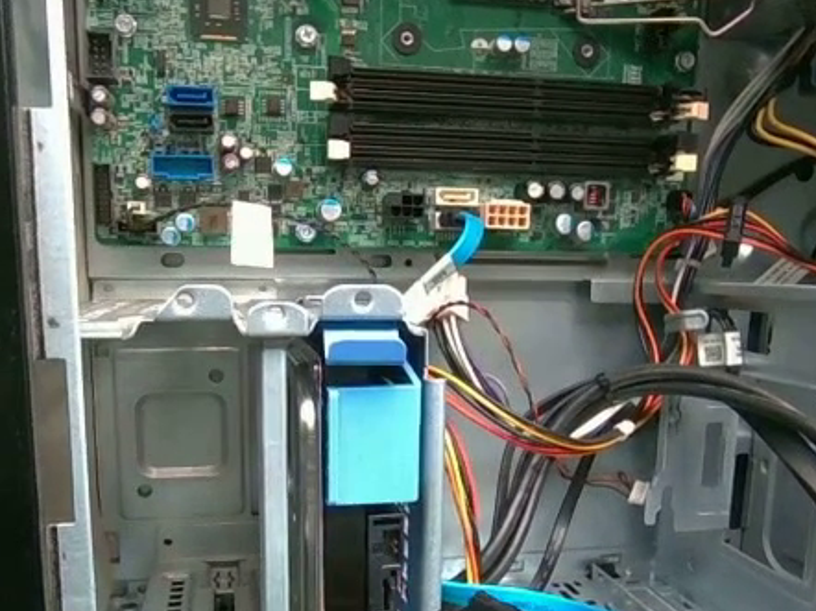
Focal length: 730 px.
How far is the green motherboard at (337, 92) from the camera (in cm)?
28.6
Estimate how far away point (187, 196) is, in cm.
27.5
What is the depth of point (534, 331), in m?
0.324
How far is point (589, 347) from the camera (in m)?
0.330
